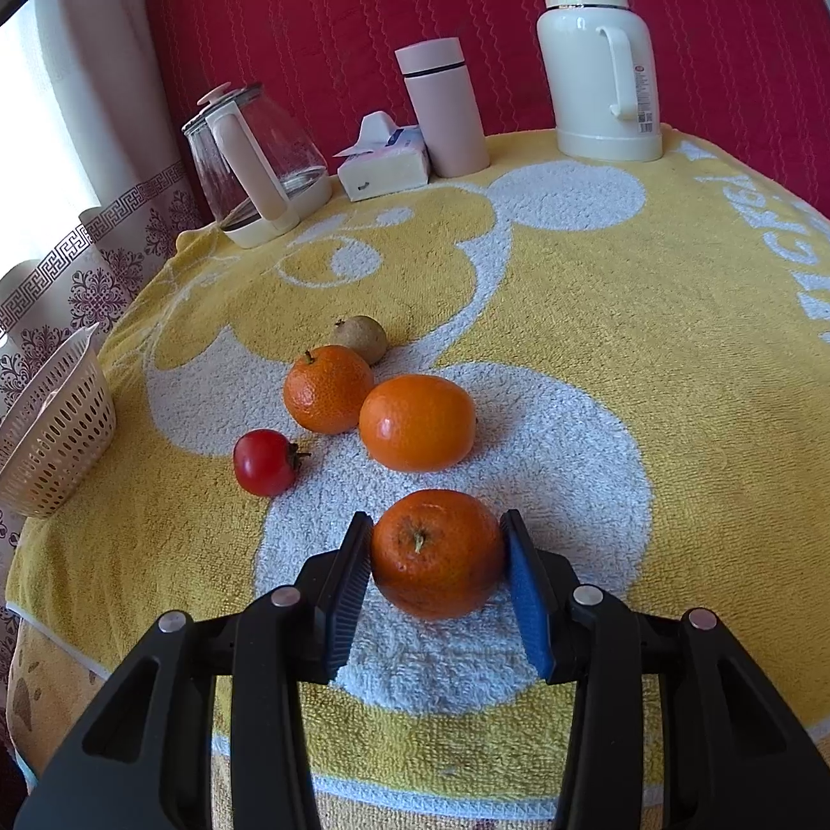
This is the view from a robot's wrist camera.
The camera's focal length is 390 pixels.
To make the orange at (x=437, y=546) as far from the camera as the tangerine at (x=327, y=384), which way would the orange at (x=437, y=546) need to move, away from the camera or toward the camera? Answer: Away from the camera.
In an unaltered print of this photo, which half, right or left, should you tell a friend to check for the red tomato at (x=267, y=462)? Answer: Left.
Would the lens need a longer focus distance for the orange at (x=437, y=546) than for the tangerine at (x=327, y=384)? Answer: No.
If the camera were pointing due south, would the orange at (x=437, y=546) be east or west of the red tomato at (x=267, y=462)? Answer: West.
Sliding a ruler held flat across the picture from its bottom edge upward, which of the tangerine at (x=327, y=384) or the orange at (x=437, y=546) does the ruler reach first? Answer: The orange.
